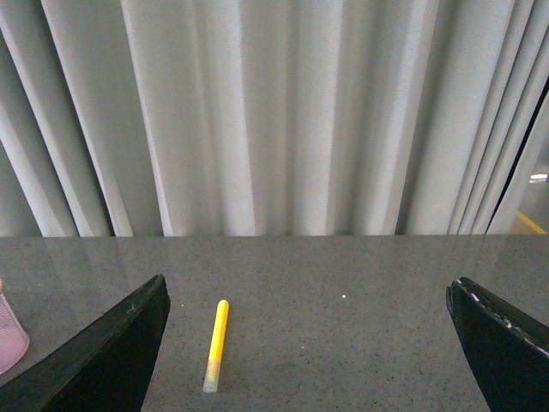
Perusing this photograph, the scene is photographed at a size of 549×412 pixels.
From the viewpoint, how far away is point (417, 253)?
0.618 meters

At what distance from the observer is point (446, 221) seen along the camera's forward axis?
65.2 centimetres

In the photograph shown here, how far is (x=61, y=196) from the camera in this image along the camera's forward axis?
0.651 meters

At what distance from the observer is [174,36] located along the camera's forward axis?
1.744 feet

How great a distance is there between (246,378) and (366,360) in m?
0.149

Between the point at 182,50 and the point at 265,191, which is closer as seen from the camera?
the point at 182,50

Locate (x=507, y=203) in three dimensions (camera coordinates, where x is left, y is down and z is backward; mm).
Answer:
(-436, -12, -634)

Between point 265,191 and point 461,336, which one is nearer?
point 461,336

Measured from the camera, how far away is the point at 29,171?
0.593 metres

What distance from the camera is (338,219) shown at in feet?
2.297

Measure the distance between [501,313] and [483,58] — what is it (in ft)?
1.756

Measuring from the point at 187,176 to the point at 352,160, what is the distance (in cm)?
31.6

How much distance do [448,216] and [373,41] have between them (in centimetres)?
34.6

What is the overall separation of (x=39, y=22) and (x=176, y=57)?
0.639 feet

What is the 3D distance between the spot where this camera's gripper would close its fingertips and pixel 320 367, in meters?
0.359

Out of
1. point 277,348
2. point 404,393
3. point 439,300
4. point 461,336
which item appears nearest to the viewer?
point 461,336

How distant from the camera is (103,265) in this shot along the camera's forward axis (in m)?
0.601

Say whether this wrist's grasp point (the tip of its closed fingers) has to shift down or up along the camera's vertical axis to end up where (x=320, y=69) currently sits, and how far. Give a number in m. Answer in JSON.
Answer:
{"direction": "up", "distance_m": 0.240}

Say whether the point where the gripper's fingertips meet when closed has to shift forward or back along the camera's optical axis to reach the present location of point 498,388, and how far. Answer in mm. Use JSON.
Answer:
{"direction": "back", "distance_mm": 21}

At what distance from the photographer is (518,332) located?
73 mm

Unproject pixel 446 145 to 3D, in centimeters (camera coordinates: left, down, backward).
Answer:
(-28.8, -10.9, -57.0)

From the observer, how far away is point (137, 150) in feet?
2.084

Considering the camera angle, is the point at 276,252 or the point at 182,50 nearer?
the point at 182,50

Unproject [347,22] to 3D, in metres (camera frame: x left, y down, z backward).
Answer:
(-0.103, -0.266, -0.481)

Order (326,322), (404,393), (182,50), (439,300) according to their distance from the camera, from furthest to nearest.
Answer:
(182,50), (439,300), (326,322), (404,393)

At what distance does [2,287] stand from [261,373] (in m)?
0.322

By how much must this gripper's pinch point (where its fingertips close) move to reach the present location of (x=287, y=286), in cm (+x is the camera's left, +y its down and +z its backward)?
(-1.3, 9.9, -44.5)
